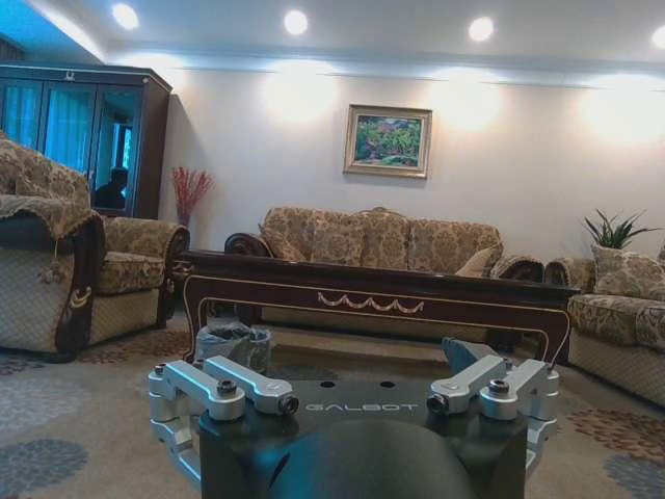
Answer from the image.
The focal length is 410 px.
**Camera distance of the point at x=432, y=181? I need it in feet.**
12.6 ft.

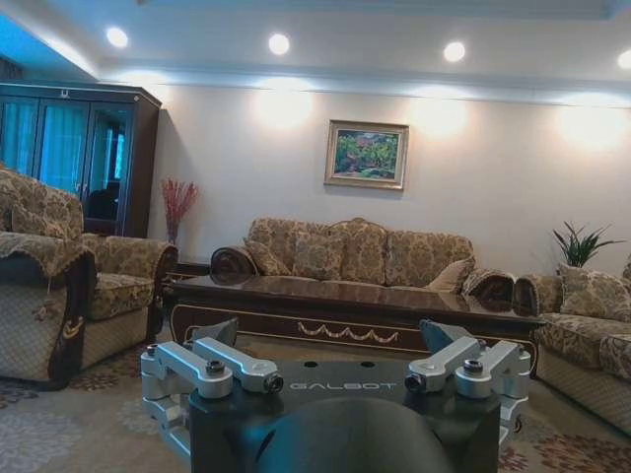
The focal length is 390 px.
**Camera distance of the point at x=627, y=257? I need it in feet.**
11.7 ft.

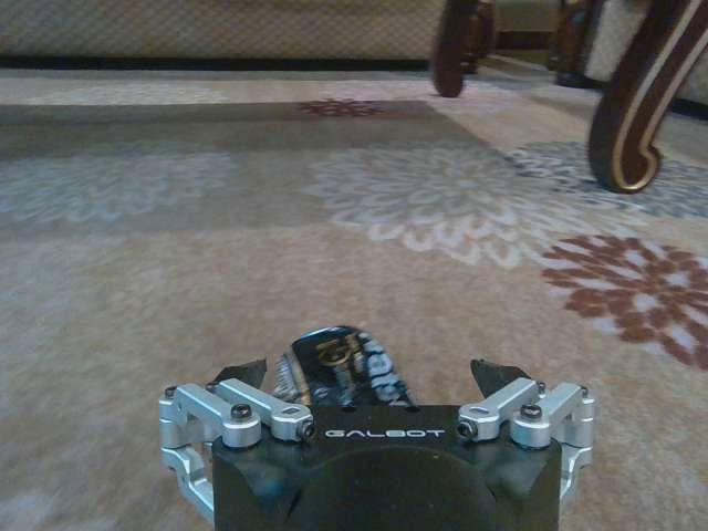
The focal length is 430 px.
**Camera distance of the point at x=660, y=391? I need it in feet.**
1.0 ft.

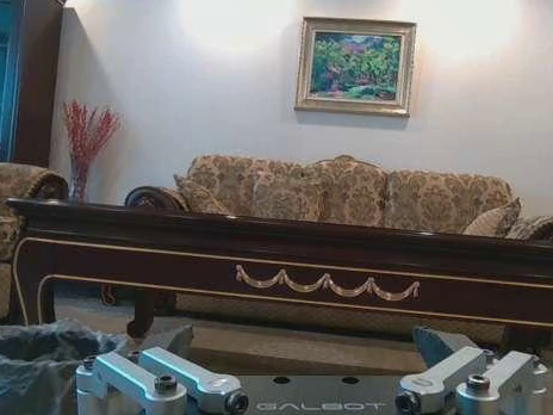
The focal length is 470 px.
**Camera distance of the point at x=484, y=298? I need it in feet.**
3.7 ft.

